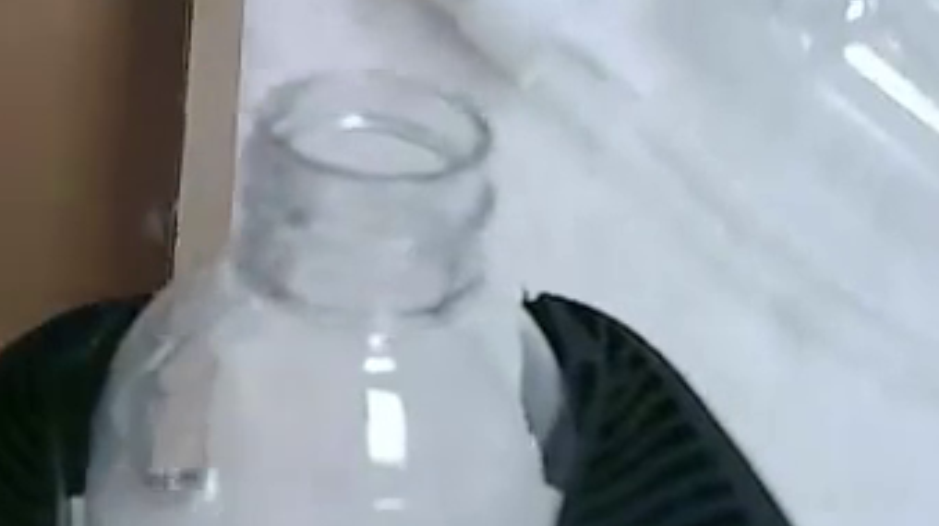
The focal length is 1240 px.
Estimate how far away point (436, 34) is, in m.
0.246
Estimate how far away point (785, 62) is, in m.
0.238
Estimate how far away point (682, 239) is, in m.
0.231
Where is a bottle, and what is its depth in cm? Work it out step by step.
Pixel: (322, 502)
Endpoints: (92, 448), (538, 448)
Apparent size = 538 − 92 = 446 px
Real size ≈ 4.0 cm
Distance from the camera = focal length × real size / apparent size = 1240 × 4.0 / 446 = 11.1 cm
